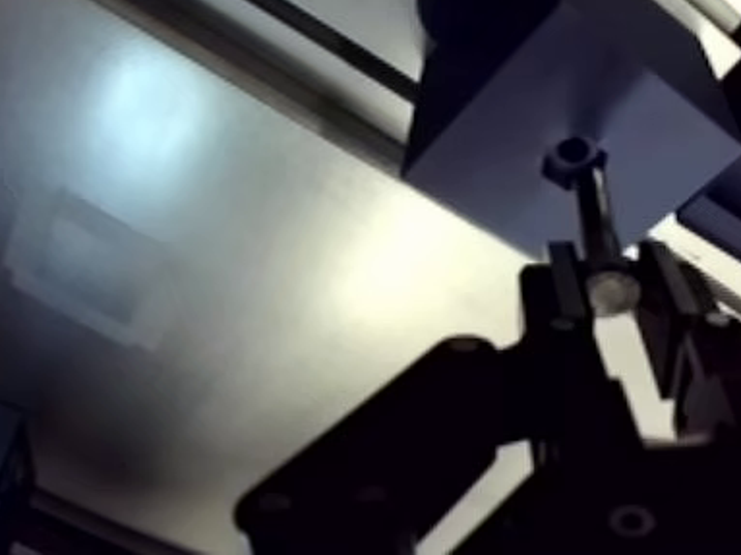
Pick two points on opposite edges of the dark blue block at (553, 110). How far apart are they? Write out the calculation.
Real size ~ 11.0 cm
Edge pixels: (420, 0), (673, 210)
Apparent size = sqrt((673 - 420)**2 + (210 - 0)**2) = 329 px
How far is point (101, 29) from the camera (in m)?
0.25
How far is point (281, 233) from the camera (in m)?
0.32
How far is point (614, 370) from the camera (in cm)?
37.5
